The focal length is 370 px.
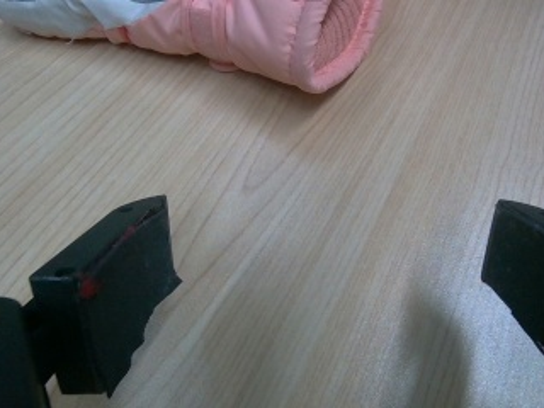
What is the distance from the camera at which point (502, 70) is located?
0.517 feet

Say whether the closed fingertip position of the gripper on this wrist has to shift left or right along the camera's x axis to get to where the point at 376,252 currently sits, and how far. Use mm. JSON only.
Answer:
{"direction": "right", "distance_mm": 18}

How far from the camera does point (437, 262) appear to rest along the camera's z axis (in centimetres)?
11.6

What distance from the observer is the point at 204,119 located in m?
0.159

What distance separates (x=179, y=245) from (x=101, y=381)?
62 mm

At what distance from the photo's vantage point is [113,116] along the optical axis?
165 millimetres

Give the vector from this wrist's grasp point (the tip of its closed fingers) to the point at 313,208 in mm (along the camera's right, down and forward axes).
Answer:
(-2, -6, 18)

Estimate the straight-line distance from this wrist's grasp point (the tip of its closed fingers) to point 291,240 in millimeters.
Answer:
17

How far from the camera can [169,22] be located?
0.163 m

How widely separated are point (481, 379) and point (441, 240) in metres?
0.043

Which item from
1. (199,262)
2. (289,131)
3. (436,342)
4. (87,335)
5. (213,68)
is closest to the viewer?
(87,335)

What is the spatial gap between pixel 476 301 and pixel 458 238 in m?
0.021

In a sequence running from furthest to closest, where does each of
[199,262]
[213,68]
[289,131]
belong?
[213,68], [289,131], [199,262]

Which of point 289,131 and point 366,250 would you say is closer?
point 366,250

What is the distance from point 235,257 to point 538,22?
7.26 inches

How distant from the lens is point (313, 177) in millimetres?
138

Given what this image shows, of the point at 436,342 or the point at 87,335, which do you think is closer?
the point at 87,335

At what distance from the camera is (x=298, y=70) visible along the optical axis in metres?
0.139

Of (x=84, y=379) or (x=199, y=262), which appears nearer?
(x=84, y=379)

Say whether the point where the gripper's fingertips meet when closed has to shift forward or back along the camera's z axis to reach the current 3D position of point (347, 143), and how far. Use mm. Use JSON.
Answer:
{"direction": "forward", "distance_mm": 32}

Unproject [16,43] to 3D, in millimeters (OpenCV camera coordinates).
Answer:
(-134, -84, 200)

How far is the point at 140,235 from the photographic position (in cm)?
8.3

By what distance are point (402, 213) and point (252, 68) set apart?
85 millimetres

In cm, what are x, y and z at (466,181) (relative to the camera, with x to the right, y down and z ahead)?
(7.1, -0.8, 13.1)

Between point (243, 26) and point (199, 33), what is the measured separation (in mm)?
25

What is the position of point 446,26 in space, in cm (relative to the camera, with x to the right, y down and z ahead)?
(8.6, -8.8, 17.6)

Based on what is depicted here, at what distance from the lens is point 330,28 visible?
157 millimetres
